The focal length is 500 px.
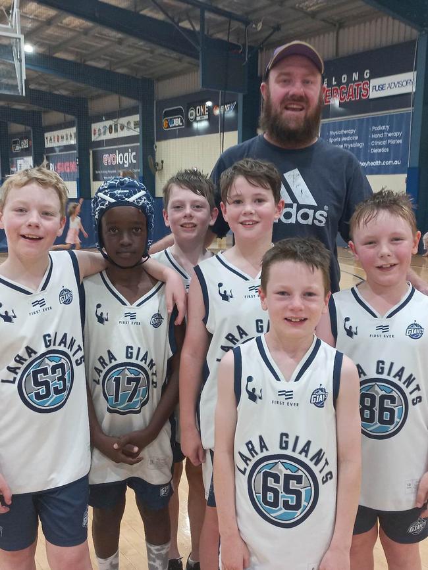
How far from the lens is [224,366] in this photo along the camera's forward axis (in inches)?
55.3

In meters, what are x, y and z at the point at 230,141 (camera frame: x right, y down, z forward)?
(0.43, -3.83, 13.30)

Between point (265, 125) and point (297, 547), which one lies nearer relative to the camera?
point (297, 547)

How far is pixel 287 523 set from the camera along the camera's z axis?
4.41 ft

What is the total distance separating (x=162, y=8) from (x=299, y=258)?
10682 mm

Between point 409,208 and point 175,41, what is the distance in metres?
11.1

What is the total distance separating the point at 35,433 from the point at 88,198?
1669 centimetres

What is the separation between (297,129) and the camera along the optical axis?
1.92 metres

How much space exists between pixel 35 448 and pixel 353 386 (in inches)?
38.6

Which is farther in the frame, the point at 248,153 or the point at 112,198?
the point at 248,153

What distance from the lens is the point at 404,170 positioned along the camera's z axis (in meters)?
10.1

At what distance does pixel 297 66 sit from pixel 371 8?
978 cm

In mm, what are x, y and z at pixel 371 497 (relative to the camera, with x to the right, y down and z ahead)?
(487, 659, 1546)

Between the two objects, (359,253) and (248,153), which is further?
(248,153)

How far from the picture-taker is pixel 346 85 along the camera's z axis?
35.4 ft

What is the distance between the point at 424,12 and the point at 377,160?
2.83 meters

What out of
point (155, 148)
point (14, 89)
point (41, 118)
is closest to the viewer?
point (14, 89)

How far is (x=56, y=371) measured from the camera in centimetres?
158

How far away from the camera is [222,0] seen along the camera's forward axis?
1008 cm

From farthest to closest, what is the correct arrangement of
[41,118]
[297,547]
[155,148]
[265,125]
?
[41,118], [155,148], [265,125], [297,547]

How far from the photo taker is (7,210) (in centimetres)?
158

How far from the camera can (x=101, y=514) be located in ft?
5.89

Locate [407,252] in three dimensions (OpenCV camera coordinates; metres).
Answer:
(0.60, -0.10, 1.55)
